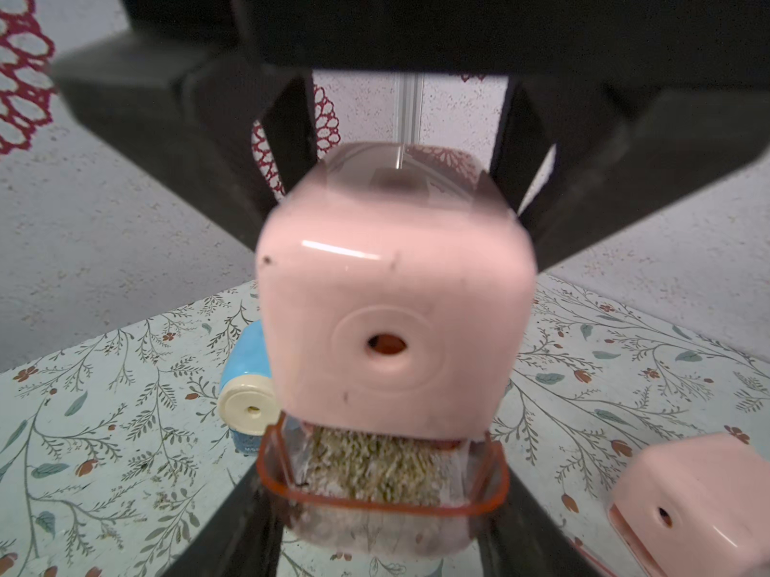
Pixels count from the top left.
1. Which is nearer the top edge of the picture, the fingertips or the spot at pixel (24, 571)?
The fingertips.
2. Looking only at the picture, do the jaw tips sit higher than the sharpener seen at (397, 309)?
No.
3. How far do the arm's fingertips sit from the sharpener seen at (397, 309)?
61 millimetres.
